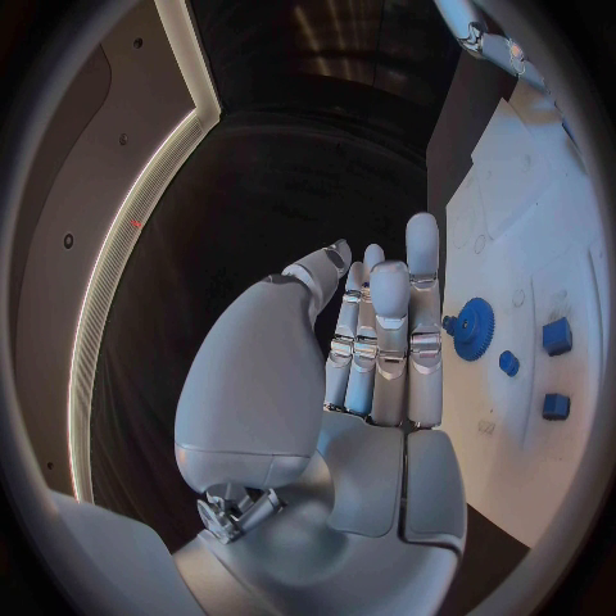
The camera's distance to the spot at pixel (300,173) comes out to 808 mm.
The spot at pixel (304,139) is at a depth of 889 mm.
Of the spot at pixel (230,198) and the spot at pixel (386,184), the one farther from the camera is the spot at pixel (230,198).
The camera is separated from the spot at pixel (163,306) by 733 mm.
The spot at pixel (331,148) sits 837 mm from the camera.
In camera coordinates, the spot at pixel (424,146) has a depth of 788 mm.
